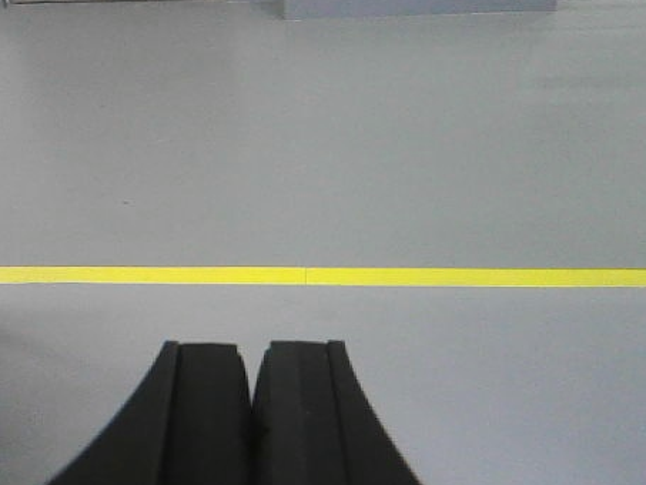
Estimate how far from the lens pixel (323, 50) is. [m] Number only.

2.38

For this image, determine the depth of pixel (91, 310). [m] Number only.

1.40

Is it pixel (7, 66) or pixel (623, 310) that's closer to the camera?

pixel (623, 310)

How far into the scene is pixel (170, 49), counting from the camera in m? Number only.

2.42

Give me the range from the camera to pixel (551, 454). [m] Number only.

1.15

